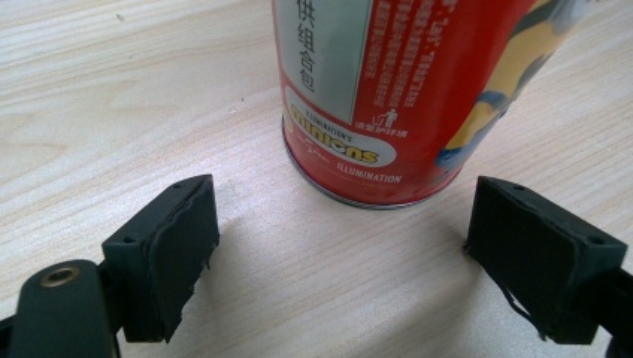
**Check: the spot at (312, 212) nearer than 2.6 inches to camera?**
No.

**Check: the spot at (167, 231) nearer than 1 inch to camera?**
No.

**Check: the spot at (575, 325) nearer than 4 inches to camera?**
Yes.

